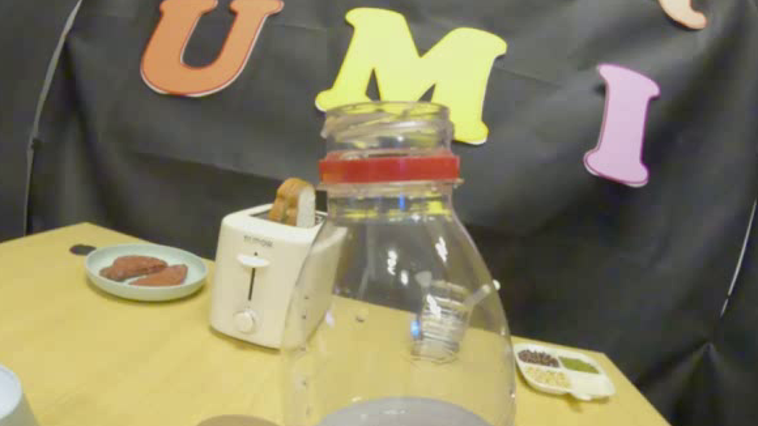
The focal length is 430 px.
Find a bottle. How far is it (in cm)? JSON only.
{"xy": [400, 362], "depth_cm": 8.8}
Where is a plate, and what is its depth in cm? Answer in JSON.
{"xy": [145, 271], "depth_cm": 59.0}
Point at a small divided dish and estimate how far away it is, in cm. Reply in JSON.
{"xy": [562, 370], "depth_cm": 58.2}
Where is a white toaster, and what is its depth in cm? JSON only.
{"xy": [259, 277], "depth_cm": 46.8}
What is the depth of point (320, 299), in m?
0.094
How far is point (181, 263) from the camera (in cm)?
65.0
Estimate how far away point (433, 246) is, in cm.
9.3
